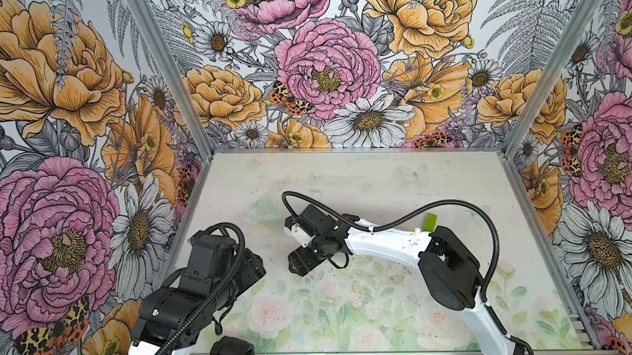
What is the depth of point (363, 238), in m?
0.636
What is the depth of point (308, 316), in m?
0.841
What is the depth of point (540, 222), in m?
1.089
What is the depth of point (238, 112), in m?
1.141
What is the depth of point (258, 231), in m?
1.018
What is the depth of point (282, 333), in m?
0.818
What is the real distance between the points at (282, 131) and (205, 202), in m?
0.378
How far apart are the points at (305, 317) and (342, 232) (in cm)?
32.7
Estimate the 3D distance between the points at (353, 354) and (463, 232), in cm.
49.8
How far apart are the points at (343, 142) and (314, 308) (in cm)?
64.5
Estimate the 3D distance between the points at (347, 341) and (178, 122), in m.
0.877
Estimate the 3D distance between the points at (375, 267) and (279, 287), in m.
0.281
